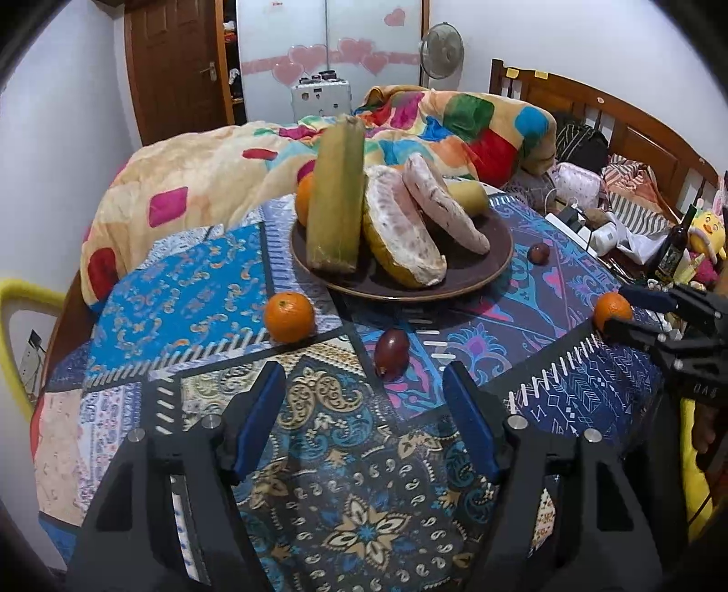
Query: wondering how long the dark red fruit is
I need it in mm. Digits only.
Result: 31
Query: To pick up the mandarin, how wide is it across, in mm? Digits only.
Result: 33
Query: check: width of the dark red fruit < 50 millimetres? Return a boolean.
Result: True
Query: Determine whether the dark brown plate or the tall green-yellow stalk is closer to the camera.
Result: tall green-yellow stalk
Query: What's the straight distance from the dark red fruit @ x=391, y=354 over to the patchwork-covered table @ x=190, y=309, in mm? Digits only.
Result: 169
